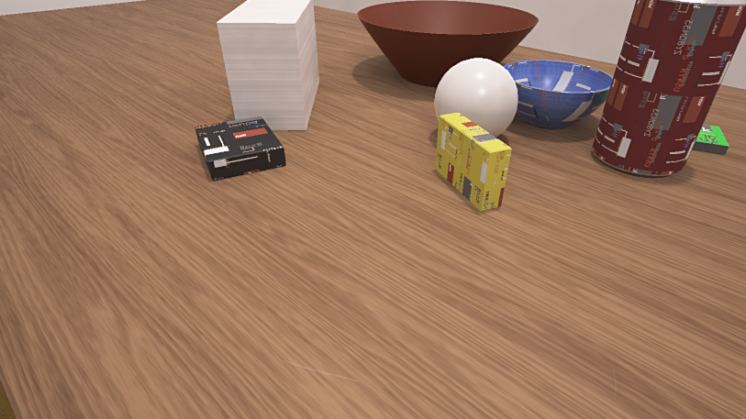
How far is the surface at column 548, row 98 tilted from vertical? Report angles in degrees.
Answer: 14
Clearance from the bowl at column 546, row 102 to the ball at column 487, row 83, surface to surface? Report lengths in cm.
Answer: 0.9
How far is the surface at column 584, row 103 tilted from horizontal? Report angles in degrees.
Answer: 71
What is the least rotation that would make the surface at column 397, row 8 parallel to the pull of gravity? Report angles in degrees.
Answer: 33
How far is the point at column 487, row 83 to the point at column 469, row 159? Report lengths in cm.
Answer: 7.8
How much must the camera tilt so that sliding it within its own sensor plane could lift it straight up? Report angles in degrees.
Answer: 34
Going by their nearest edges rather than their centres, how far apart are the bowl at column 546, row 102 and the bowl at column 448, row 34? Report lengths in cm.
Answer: 2.6
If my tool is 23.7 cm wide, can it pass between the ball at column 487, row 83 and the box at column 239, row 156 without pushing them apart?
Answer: No
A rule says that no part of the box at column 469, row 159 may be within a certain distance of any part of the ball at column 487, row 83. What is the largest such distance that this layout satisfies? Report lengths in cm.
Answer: 2.0
